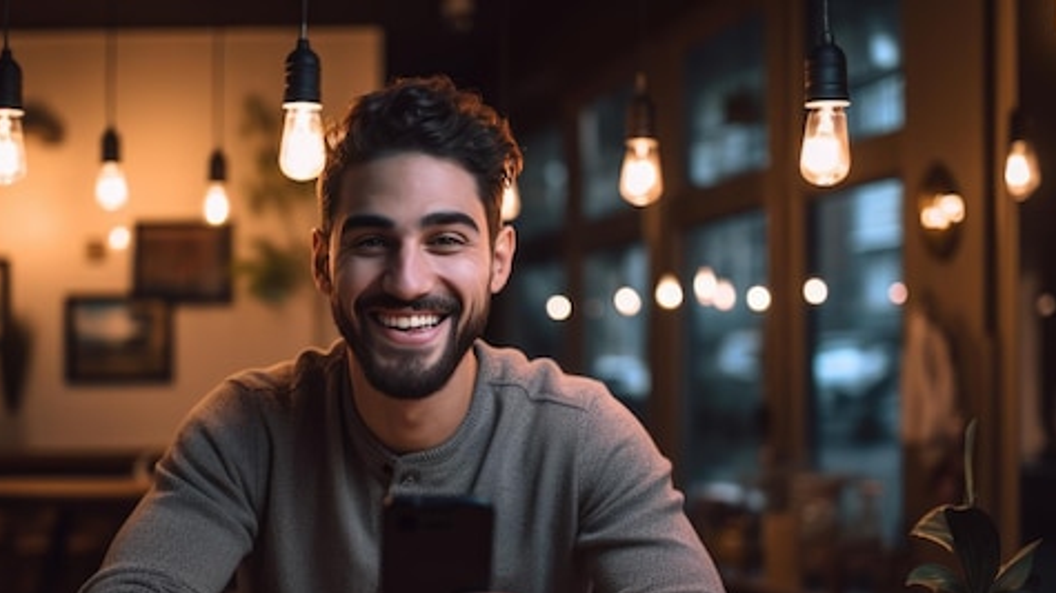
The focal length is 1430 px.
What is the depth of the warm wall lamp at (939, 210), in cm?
589.5
